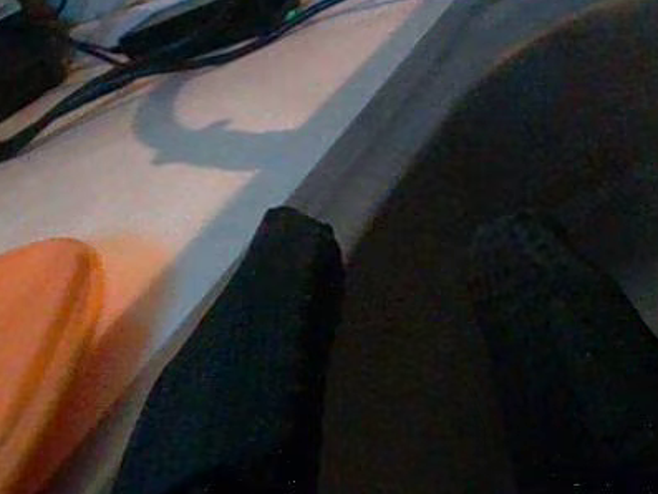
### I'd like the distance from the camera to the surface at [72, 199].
Roughly 339 mm

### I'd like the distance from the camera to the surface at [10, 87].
Roughly 568 mm

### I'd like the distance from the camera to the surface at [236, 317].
Roughly 75 mm

